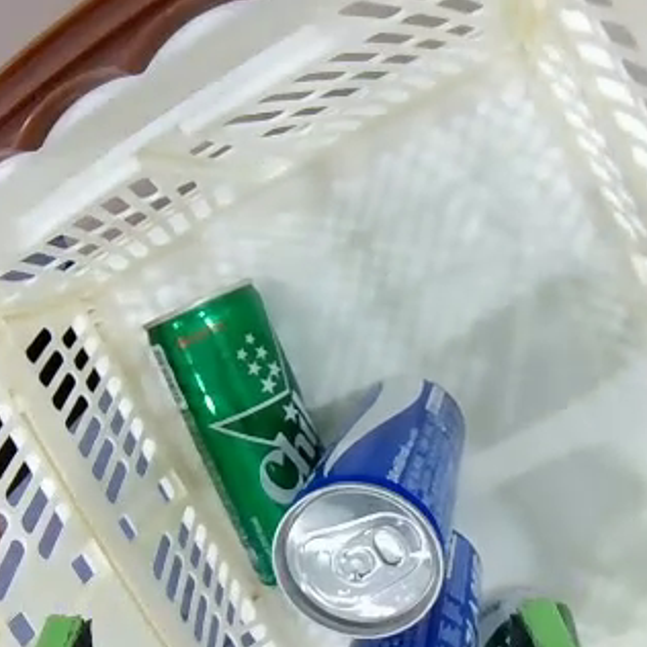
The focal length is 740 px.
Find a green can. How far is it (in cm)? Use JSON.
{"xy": [232, 430], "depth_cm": 30.2}
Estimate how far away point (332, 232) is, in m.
0.318
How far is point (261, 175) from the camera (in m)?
0.297
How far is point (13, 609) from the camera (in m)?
0.231
